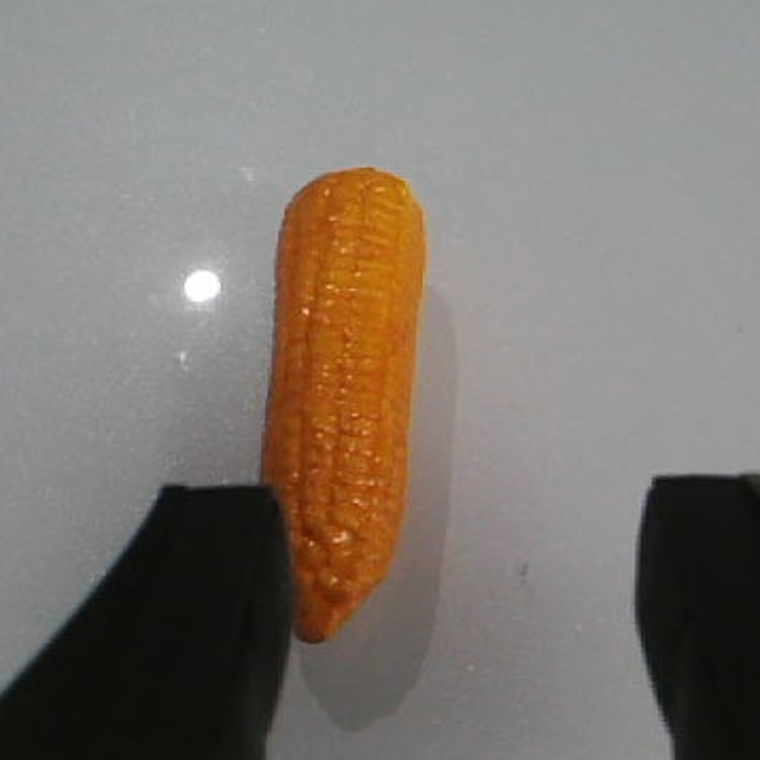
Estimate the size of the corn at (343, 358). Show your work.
True span ~ 13.2 cm
Edges: (324, 638), (357, 170)
Span in the image = sqrt((357 - 324)**2 + (638 - 170)**2) = 469 px
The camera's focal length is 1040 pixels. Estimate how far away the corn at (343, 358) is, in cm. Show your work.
Distance from the camera = focal length * true span / span in the image = 1040 * 13.2 / 469 = 29.3 cm
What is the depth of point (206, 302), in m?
0.337
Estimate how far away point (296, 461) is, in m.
0.271
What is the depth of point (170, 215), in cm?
35.5
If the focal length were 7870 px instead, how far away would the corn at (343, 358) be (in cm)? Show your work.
Distance from the camera = focal length * true span / span in the image = 7870 * 13.2 / 469 = 221.5 cm
